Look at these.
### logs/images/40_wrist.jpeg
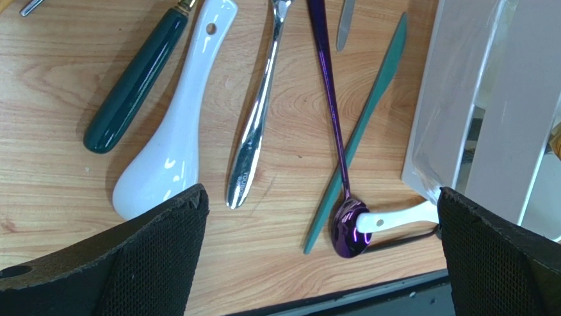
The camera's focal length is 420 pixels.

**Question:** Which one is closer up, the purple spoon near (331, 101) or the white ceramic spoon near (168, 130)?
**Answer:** The white ceramic spoon

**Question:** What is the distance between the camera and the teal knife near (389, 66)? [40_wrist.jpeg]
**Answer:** 28.8 cm

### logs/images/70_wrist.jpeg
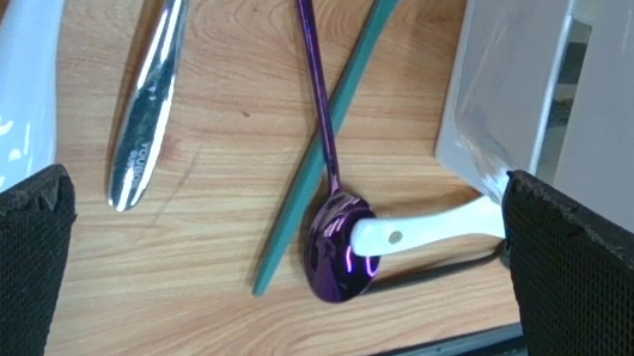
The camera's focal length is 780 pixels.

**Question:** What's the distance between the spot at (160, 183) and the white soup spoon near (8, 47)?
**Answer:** 8.2 cm

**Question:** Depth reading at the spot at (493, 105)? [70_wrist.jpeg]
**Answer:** 26.3 cm

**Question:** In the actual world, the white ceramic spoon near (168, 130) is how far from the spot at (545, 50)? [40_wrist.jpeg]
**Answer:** 19.0 cm

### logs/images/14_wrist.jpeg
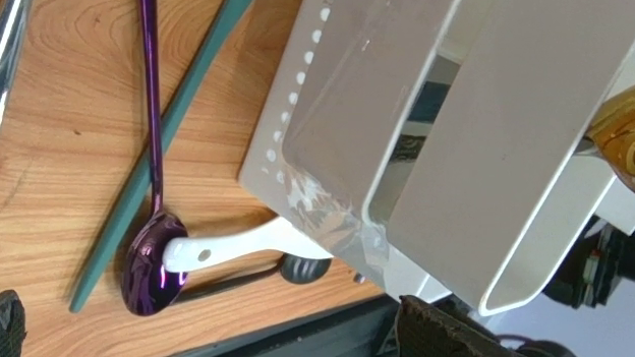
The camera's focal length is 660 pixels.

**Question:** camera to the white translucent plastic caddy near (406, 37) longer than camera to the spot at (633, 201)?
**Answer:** Nope

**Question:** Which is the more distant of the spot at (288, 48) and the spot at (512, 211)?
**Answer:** The spot at (288, 48)

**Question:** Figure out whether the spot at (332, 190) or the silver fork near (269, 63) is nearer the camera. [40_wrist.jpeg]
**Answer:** The silver fork near (269, 63)

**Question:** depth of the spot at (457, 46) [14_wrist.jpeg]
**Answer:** 20.4 cm

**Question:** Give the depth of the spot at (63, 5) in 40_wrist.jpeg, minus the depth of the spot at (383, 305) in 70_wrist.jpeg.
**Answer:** -18.8 cm

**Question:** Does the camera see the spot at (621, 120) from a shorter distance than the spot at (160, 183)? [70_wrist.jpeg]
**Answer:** Yep

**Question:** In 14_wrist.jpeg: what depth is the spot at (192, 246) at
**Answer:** 29.2 cm

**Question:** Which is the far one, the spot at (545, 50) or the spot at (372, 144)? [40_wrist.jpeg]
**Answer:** The spot at (372, 144)

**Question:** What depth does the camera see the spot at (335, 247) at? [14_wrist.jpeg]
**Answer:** 26.9 cm

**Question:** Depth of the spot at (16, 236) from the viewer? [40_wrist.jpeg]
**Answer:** 23.2 cm

